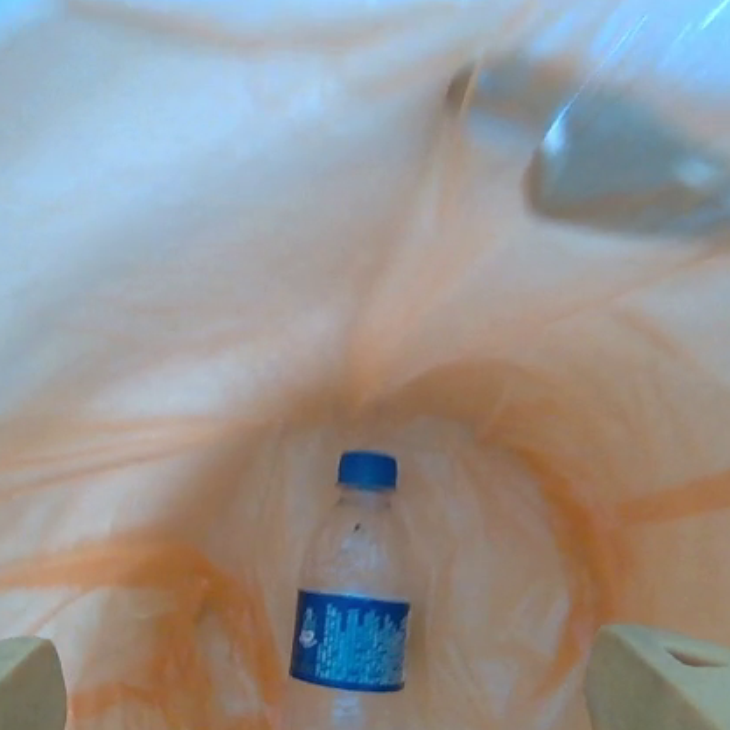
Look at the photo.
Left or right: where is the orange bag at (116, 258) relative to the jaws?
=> Left.
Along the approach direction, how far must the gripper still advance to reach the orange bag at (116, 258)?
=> 3.7 in.
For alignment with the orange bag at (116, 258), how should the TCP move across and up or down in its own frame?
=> Left 1.9 in and up 1.3 in.
